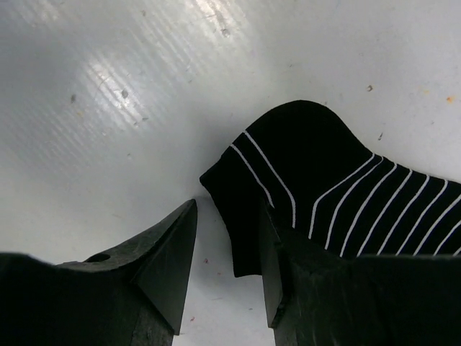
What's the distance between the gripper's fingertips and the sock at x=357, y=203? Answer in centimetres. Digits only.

7

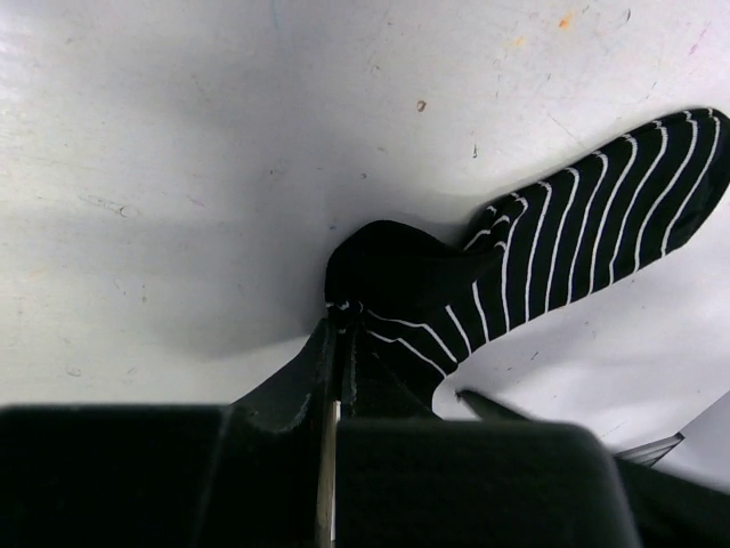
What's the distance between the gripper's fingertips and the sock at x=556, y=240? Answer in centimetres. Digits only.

9

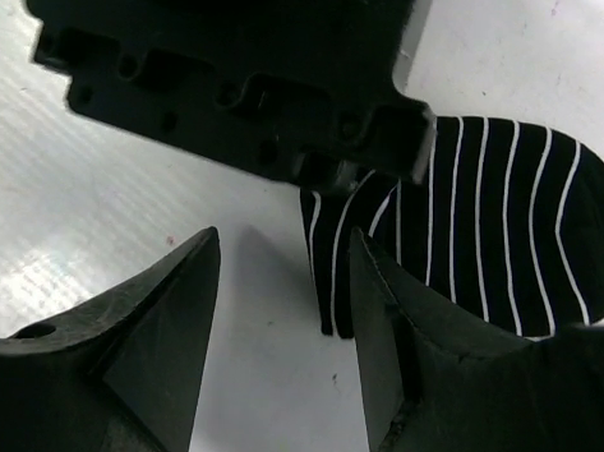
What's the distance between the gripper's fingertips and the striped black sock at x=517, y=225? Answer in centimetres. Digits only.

10

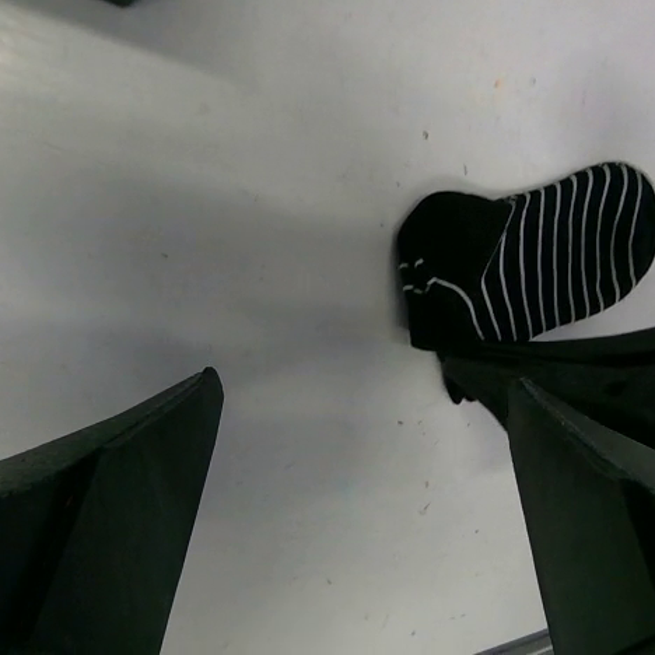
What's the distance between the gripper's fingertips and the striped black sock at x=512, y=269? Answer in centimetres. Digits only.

14

